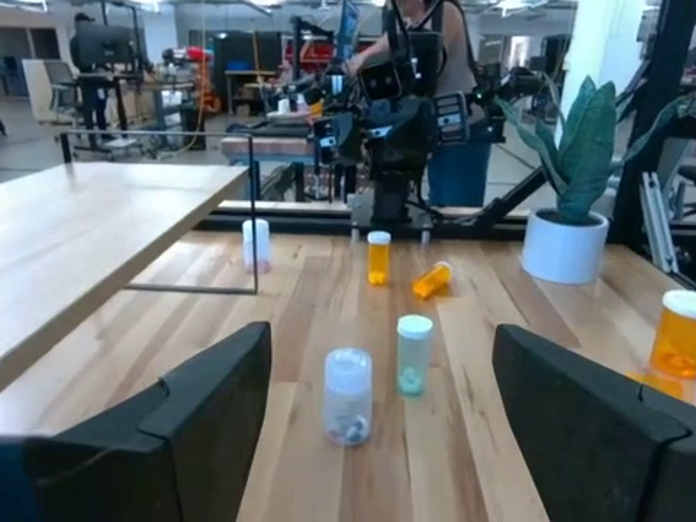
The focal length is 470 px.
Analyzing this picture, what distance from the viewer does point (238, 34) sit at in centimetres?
409.8

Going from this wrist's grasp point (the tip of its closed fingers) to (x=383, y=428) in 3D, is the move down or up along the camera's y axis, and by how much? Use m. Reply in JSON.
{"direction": "down", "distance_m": 0.105}

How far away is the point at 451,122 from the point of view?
0.562m

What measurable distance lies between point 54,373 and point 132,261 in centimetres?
21.9

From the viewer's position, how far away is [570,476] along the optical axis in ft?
0.253

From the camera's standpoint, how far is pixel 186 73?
437.1 centimetres

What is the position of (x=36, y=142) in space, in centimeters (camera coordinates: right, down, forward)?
(-310.9, -118.2, 467.7)

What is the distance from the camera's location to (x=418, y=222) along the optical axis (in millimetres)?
737

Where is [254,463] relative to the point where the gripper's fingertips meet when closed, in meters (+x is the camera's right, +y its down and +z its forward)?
(-0.074, 0.118, 0.208)

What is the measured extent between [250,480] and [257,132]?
5.560ft

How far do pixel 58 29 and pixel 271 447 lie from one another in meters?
5.333

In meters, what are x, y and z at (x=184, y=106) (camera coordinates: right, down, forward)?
(-1.578, -1.495, 4.552)

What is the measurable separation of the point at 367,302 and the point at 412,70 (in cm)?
28.7

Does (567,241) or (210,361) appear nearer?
(210,361)

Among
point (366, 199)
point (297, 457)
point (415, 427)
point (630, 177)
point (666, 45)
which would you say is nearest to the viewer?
point (297, 457)

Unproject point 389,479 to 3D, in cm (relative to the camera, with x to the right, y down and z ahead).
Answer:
(2.7, 14.4, 30.7)

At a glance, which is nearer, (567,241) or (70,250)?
(70,250)

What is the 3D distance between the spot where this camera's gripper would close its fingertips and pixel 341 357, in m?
0.225

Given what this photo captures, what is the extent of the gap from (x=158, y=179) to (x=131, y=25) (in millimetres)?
4571

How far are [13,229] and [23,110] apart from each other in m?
5.495

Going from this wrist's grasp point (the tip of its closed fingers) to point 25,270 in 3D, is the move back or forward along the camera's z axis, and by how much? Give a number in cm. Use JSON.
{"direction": "forward", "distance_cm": 13.5}

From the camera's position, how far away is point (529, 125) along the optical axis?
556 millimetres

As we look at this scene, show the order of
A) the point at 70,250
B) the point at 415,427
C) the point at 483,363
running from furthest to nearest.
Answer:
the point at 483,363, the point at 415,427, the point at 70,250

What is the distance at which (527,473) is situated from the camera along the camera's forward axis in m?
0.312

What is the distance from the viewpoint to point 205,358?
83mm

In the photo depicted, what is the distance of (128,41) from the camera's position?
4143 millimetres

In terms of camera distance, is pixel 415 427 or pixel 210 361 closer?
pixel 210 361
